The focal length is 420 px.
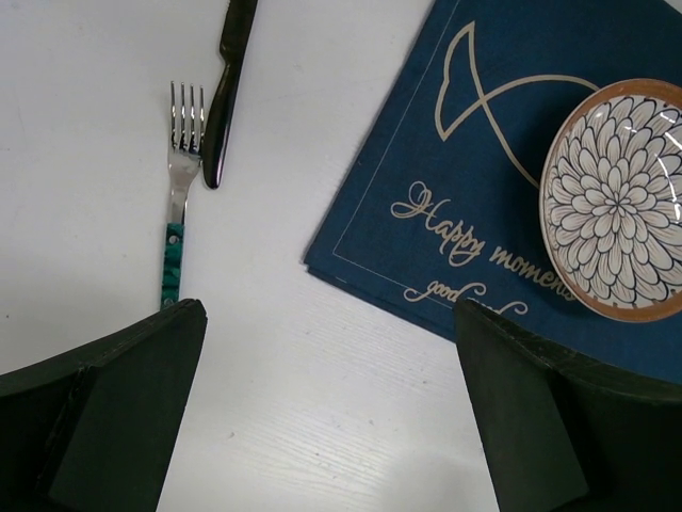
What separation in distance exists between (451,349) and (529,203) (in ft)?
0.477

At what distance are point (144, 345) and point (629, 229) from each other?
0.420 metres

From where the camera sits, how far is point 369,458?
0.351 metres

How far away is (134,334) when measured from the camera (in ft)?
0.352

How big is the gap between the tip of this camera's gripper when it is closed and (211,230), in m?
0.196

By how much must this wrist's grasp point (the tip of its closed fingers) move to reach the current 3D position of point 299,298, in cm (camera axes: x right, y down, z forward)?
(-2.9, 1.2, 18.3)

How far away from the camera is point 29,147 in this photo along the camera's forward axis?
0.951 feet

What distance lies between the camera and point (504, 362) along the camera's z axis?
0.341 feet

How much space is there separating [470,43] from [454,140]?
8.2 centimetres

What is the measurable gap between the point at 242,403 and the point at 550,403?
0.288m

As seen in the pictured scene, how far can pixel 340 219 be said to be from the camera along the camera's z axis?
334mm

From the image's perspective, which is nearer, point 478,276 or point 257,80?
point 257,80

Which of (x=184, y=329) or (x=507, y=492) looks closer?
(x=507, y=492)

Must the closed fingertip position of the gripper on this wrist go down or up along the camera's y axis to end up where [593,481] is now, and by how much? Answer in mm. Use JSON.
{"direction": "down", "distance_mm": 20}

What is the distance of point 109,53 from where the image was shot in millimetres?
297

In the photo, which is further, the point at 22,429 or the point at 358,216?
the point at 358,216

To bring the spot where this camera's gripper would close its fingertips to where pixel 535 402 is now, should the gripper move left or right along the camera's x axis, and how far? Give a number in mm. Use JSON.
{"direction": "right", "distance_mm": 46}

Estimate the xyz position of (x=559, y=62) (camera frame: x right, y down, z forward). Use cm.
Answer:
(19.0, -17.6, 36.4)

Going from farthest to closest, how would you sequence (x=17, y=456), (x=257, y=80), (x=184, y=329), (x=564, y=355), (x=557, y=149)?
1. (x=557, y=149)
2. (x=257, y=80)
3. (x=184, y=329)
4. (x=564, y=355)
5. (x=17, y=456)

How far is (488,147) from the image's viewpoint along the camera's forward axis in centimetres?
35.5

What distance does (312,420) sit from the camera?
34.0cm

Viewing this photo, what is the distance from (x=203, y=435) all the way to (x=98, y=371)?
10.56 inches

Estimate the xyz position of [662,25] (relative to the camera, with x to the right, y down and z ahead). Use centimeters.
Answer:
(29.6, -22.0, 38.5)

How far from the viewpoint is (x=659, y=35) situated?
385 millimetres

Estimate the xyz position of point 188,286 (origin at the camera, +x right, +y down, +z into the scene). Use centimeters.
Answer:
(-11.8, 1.8, 31.5)

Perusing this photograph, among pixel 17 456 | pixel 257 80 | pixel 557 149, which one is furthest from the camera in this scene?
pixel 557 149

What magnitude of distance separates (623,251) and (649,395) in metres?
0.382
